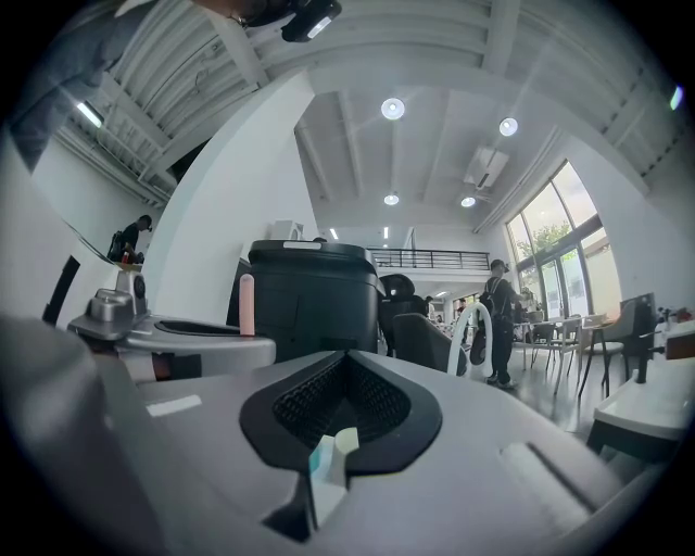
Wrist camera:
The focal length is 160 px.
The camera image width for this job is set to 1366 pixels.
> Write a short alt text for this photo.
Fisheye view of a bright, high-ceilinged room with a dark bin, chairs and people in the background.
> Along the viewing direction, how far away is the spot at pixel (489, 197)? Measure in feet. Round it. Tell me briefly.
Close to 15 feet.
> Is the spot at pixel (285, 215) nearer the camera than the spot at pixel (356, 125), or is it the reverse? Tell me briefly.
the spot at pixel (285, 215)
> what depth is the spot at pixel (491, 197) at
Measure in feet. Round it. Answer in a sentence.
The depth is 14 feet.
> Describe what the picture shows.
A wide fisheye view over a grey device with a black textured recess shows a large dark bin, a pink upright object, chairs, tall windows and a few people in a white room with round ceiling lights.
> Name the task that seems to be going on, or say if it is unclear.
Unclear; possibly handling items near a dark bin
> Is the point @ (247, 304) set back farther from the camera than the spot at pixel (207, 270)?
no
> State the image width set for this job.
1366 pixels
